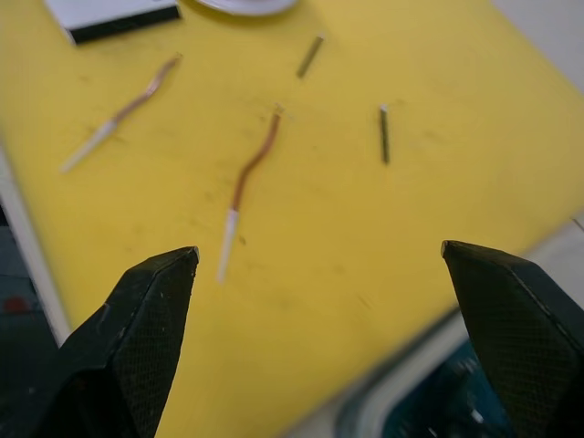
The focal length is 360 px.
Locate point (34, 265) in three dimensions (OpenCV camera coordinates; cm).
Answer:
(-13.8, 2.7, 18.8)

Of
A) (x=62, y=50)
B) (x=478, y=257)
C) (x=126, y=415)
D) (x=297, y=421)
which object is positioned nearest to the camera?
(x=126, y=415)

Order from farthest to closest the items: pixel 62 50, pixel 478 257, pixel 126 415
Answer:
pixel 62 50, pixel 478 257, pixel 126 415

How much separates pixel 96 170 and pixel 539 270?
0.743ft

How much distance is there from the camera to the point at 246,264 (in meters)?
0.214

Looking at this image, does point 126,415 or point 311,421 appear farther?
point 311,421

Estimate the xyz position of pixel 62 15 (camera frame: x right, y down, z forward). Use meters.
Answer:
(-0.157, -0.138, 0.241)

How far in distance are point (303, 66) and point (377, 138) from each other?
87 mm

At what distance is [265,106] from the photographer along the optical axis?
0.878 feet

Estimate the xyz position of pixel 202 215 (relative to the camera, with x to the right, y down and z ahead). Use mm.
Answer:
(-55, 0, 220)

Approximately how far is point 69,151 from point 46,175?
2.0 centimetres

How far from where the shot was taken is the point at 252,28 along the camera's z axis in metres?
0.297

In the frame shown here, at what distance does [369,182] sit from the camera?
0.263 metres

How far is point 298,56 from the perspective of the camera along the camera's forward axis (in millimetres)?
298

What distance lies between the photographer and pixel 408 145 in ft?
0.944

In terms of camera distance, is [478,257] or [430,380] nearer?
[478,257]

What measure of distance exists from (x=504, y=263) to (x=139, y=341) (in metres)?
0.077

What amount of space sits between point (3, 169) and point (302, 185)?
181mm

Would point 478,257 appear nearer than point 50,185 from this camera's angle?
Yes

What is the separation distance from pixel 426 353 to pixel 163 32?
0.295 m

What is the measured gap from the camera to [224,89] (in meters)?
0.264

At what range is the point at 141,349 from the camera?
0.215ft

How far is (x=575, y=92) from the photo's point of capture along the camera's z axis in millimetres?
387
